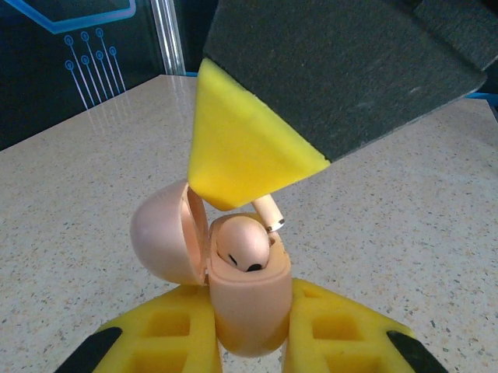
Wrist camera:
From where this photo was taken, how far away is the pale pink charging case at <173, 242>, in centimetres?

Around 6.4 centimetres.

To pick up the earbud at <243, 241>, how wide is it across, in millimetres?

I'd say 13 millimetres.

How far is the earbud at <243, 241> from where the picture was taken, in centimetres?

6.8 centimetres or so.

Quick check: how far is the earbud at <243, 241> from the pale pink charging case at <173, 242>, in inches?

The distance is about 0.6 inches.

